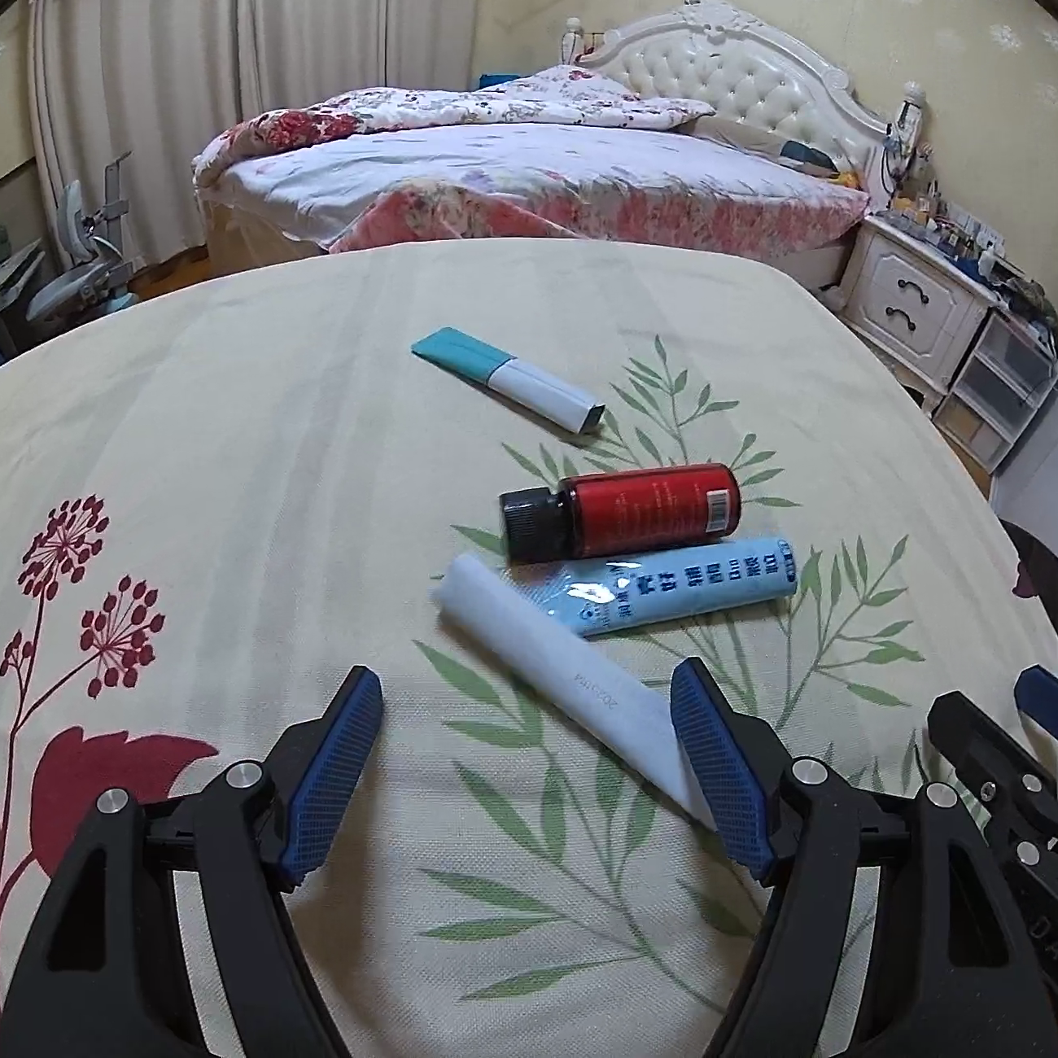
**Question:** Work out how far the white nightstand @ <905, 295> is from the camera's viewpoint.
[1] 44.6 in
[2] 9.7 in
[3] 20.8 in
**Answer:** 1

**Question:** Find which of the red canister @ <624, 512> and the cream cloth @ <285, 479> lies farther from the camera.
[1] the cream cloth
[2] the red canister
**Answer:** 1

**Question:** How far should the jaws open to grab the red canister @ <624, 512>?
[1] 0.9 in
[2] 0.4 in
[3] 1.8 in
[4] 0.2 in
**Answer:** 1

